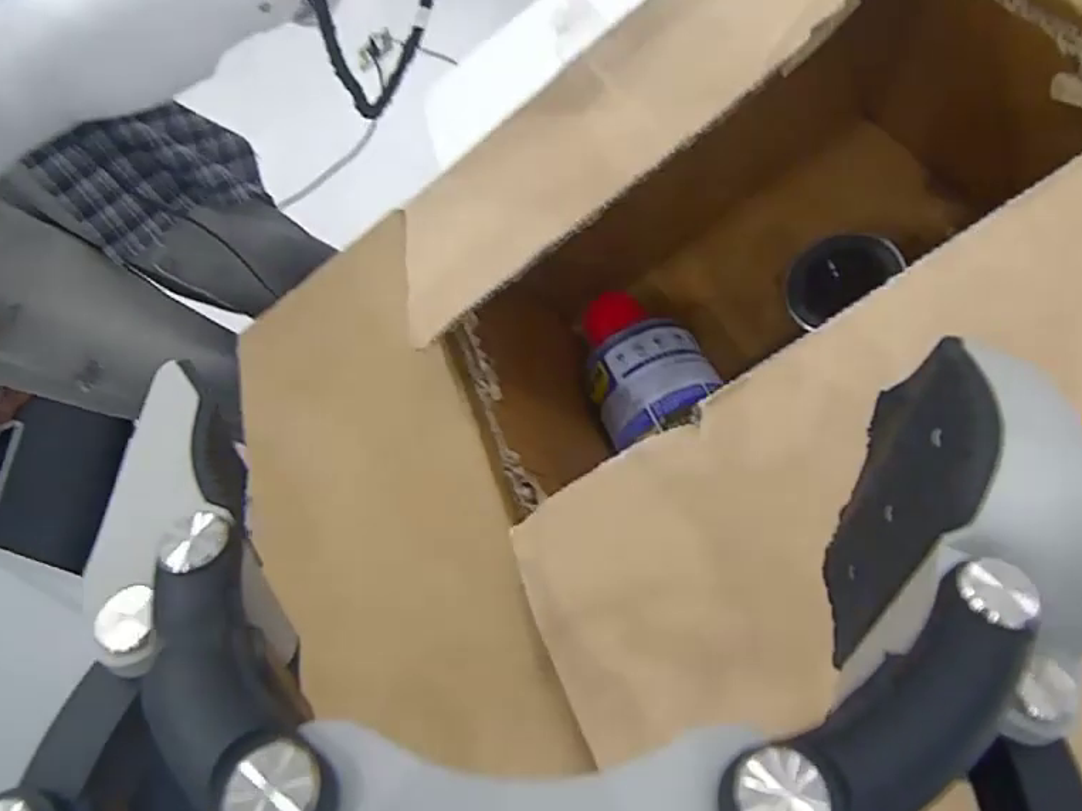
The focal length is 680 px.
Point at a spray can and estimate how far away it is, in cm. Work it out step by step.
Pixel: (647, 370)
Opposite edges: (585, 385), (691, 336)
Span in pixels = sqrt((691 - 585)^2 + (385 - 336)^2) = 117 px
True span: about 6.1 cm
Depth = focal length * true span / span in pixels = 680 * 6.1 / 117 = 35.5 cm
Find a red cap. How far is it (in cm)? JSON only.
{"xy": [610, 312], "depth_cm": 38.1}
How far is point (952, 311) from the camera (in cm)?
17.6
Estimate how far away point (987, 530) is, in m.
0.072
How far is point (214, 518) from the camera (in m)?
0.086
